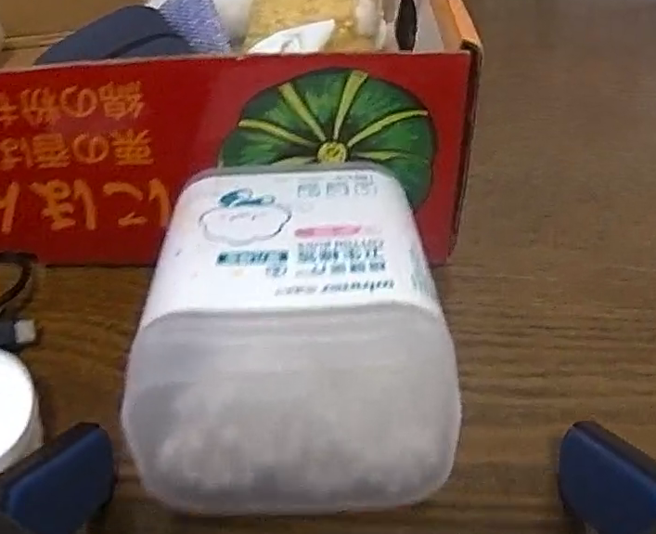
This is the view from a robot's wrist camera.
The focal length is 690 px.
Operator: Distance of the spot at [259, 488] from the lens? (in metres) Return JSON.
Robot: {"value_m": 0.137}
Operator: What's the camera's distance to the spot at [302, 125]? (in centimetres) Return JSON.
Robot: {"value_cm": 18.3}
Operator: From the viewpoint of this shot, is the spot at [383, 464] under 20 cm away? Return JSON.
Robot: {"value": true}
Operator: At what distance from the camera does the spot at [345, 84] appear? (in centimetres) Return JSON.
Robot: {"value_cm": 17.5}
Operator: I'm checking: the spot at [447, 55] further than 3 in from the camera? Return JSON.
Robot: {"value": true}
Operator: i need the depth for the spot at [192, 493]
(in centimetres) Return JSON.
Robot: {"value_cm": 13.7}
